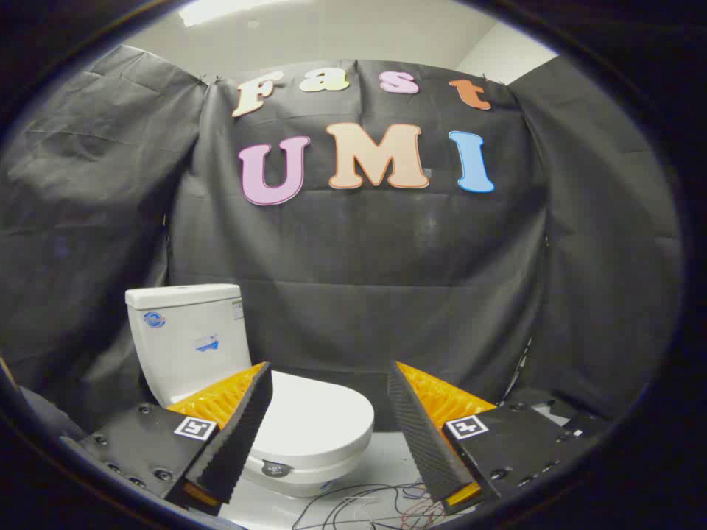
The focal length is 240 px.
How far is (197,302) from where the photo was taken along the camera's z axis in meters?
0.515

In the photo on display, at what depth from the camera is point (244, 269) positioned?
83.3 centimetres

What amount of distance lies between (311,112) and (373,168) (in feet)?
1.299

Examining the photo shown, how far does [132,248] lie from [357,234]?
834mm

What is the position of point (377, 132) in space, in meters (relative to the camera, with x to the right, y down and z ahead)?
(0.097, -0.561, 0.766)

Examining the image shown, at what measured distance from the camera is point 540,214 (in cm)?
78.5

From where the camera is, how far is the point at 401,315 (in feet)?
2.637

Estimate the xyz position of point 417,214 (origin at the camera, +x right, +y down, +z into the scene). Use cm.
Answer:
(22.2, -19.9, 79.4)

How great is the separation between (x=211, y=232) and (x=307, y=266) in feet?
1.413

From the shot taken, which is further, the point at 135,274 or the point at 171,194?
the point at 171,194

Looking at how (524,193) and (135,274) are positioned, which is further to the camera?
(524,193)

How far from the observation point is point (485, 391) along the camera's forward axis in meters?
0.755

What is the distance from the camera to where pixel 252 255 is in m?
0.833

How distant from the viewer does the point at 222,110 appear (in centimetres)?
80.6

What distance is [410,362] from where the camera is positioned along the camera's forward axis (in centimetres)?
78.5

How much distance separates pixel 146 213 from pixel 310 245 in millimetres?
673
